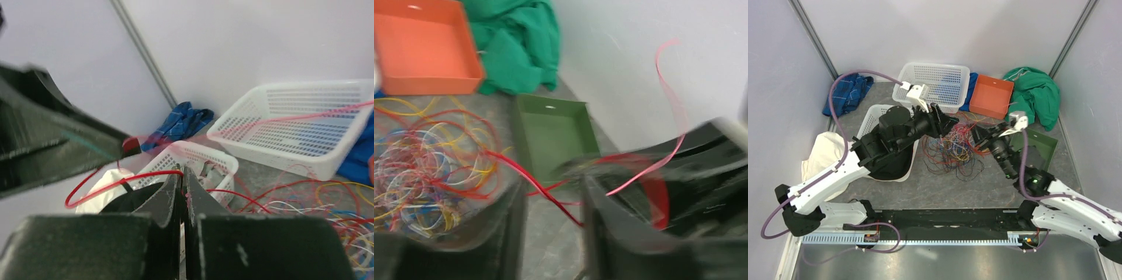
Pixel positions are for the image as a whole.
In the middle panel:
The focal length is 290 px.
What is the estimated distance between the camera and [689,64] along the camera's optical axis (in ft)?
2.086

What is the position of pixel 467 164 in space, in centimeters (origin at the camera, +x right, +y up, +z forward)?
(-17.4, -4.6, 53.3)

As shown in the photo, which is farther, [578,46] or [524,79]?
[578,46]

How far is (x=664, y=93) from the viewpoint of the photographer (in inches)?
27.36

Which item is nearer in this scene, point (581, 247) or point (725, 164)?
point (725, 164)

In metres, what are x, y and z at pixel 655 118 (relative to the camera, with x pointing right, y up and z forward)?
(0.238, 0.055, 0.733)

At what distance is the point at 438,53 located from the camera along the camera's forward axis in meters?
0.612

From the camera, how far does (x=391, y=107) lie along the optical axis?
1.671ft

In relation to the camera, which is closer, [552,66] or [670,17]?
[670,17]

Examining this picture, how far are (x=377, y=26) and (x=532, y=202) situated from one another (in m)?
0.460

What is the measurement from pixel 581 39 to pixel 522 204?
0.730 metres

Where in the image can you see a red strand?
(538, 184)

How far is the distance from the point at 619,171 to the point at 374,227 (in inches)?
15.48

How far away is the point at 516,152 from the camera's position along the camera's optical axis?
0.605 m

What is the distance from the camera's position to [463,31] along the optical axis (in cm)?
63.2

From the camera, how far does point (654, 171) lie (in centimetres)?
18.8

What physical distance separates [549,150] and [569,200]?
122mm

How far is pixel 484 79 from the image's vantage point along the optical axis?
23.63 inches
